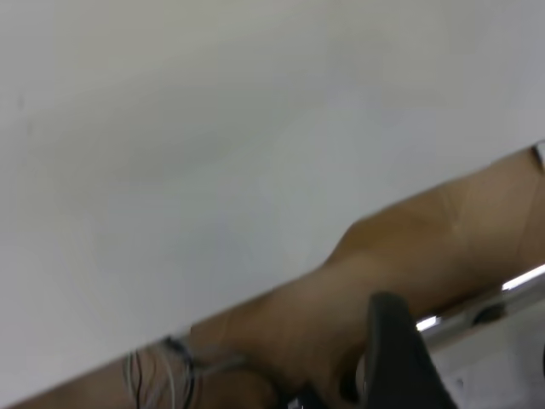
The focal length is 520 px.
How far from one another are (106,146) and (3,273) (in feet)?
0.440

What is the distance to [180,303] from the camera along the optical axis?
43.3 cm

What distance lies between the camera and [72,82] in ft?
1.506

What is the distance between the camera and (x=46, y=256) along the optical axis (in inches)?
17.25

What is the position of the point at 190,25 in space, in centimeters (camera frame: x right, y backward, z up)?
(-7.8, -46.7, 16.5)

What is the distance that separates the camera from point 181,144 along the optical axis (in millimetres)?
452

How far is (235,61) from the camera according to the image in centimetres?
46.2

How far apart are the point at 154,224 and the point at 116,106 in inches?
4.33

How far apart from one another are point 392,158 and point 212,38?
7.52 inches

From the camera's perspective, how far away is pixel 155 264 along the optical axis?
43.7 centimetres

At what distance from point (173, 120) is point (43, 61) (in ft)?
0.414

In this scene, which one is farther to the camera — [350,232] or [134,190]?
[350,232]

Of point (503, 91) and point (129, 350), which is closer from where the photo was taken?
point (129, 350)

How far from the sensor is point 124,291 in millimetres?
434

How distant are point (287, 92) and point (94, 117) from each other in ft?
0.555

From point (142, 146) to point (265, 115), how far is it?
0.359 feet

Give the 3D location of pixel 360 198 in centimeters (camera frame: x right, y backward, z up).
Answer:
(7.0, -44.6, 1.1)

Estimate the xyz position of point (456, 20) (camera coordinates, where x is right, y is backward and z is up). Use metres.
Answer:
(0.158, -0.468, 0.169)

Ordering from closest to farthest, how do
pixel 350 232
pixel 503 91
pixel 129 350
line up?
1. pixel 129 350
2. pixel 503 91
3. pixel 350 232

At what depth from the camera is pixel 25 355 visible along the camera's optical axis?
42.7 centimetres

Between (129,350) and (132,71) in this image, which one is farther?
(132,71)

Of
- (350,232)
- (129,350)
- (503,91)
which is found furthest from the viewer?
(350,232)

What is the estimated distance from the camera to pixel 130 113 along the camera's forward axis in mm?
456
